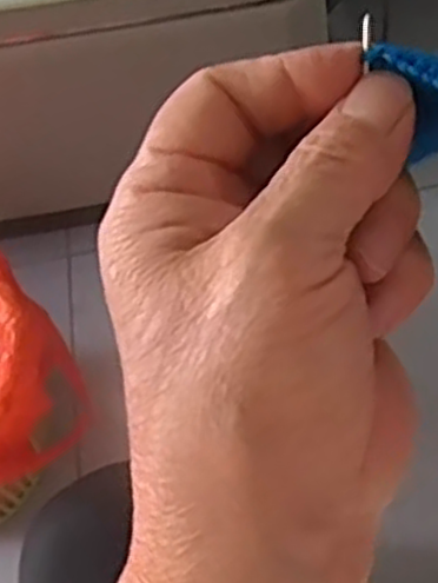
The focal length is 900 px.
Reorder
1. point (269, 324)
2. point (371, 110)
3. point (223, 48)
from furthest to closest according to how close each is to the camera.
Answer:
1. point (223, 48)
2. point (371, 110)
3. point (269, 324)

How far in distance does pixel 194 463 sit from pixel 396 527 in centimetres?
83.2

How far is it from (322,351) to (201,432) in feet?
0.093

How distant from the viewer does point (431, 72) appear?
0.665ft

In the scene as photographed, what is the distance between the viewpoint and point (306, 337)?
178mm

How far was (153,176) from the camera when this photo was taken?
7.90 inches

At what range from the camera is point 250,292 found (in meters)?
0.174

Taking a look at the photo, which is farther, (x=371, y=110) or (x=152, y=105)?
(x=152, y=105)

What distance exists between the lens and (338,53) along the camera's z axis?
0.206 meters

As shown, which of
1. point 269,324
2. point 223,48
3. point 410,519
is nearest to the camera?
point 269,324

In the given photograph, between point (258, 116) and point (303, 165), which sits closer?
point (303, 165)

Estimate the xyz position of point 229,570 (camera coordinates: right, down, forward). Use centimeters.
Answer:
(0.2, 5.4, 18.3)

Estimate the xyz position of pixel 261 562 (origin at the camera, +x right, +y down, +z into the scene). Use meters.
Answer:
(0.009, 0.052, 0.182)

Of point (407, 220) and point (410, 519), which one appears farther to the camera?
point (410, 519)

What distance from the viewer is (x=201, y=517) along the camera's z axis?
0.600 feet

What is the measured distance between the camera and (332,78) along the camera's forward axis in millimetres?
207

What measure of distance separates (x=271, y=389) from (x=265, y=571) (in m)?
0.036

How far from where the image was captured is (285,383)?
178mm

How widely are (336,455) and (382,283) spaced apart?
0.140ft

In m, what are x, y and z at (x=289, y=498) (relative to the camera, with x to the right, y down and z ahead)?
(0.014, 0.041, 0.183)

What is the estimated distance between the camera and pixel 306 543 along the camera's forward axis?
0.615 feet
